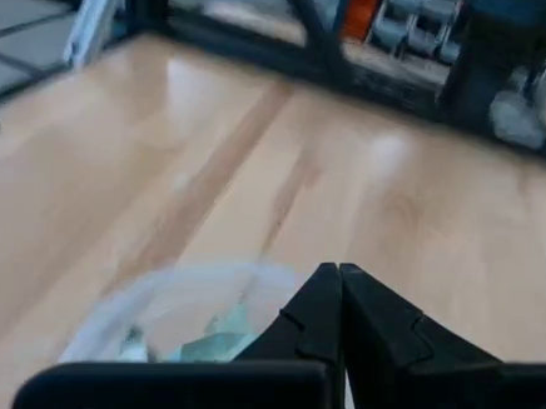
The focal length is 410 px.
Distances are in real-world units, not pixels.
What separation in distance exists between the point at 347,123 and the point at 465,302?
20.8 cm

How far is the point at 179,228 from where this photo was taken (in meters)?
0.251

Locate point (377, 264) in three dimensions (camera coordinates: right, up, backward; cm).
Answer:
(6.8, -3.9, -25.7)

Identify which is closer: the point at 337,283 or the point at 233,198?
the point at 337,283

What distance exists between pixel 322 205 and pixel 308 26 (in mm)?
208

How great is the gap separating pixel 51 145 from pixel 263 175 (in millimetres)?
148

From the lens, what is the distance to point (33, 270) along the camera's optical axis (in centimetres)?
21.2

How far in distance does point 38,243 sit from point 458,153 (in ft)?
1.171

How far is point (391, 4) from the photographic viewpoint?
172.5 centimetres

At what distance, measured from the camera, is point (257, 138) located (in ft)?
1.120

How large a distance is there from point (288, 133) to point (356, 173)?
0.071 m

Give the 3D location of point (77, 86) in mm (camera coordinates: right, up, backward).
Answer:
(-165, 99, -352)

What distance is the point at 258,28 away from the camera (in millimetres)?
480

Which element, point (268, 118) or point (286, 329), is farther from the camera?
point (268, 118)

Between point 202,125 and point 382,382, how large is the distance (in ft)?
0.987

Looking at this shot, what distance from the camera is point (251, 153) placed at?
32.4 centimetres

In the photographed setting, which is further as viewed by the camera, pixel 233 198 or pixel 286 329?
pixel 233 198

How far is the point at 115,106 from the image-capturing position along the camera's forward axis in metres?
0.339

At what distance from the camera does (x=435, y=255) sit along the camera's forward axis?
0.272 m

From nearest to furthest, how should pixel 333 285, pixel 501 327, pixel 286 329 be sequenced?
pixel 286 329 → pixel 333 285 → pixel 501 327

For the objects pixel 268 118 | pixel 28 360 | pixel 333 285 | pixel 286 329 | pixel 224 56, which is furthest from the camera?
pixel 224 56

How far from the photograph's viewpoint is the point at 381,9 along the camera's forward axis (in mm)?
1772

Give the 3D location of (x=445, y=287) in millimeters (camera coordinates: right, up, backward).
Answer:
(110, -53, -252)
